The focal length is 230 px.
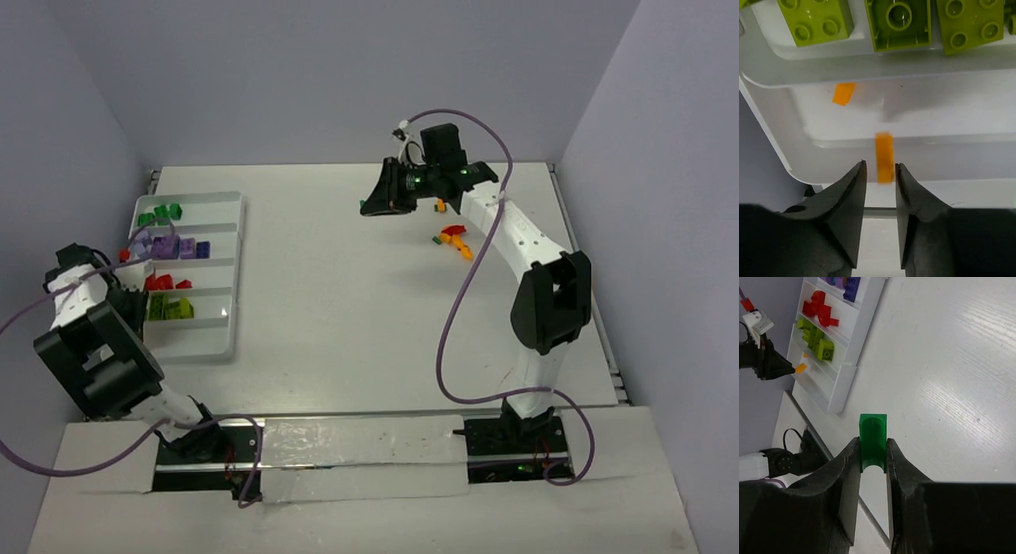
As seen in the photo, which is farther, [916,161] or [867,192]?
[867,192]

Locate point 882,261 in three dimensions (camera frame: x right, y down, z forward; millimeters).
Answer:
(10, 213, 388)

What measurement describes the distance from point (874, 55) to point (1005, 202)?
0.226 m

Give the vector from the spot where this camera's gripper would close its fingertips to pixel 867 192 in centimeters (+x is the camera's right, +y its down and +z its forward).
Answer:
(-1.4, 4.4, 11.4)

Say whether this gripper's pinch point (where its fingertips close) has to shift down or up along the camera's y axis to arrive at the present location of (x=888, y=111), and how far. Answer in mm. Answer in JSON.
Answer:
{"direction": "up", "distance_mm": 40}

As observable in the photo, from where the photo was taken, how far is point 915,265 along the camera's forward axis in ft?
0.210

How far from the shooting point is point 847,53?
0.149m

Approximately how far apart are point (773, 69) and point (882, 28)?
7.3cm

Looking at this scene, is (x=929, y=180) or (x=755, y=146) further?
(x=755, y=146)

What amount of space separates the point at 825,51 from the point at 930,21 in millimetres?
72

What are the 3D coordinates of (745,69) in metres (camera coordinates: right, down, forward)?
(-0.073, -0.038, 0.128)

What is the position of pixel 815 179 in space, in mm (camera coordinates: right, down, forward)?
(-50, 33, 186)

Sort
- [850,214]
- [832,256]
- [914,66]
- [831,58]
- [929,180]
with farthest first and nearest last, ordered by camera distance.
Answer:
[929,180] > [831,58] > [914,66] > [850,214] > [832,256]

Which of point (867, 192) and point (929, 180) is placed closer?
point (929, 180)

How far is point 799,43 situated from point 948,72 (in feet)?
0.273

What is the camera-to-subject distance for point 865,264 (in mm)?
400

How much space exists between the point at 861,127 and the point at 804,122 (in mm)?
49

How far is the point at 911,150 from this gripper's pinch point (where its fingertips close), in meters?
0.054

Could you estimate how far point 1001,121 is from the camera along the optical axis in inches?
6.92

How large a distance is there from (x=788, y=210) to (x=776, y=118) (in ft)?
0.338

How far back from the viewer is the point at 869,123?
0.190 metres

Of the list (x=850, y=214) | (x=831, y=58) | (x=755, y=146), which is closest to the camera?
(x=850, y=214)

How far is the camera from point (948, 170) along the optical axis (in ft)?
0.582

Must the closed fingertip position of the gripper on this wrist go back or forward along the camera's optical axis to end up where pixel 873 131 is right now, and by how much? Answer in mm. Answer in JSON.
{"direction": "forward", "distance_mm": 46}

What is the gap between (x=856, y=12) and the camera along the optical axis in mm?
133

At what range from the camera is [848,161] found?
0.199 m

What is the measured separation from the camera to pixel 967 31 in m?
0.115
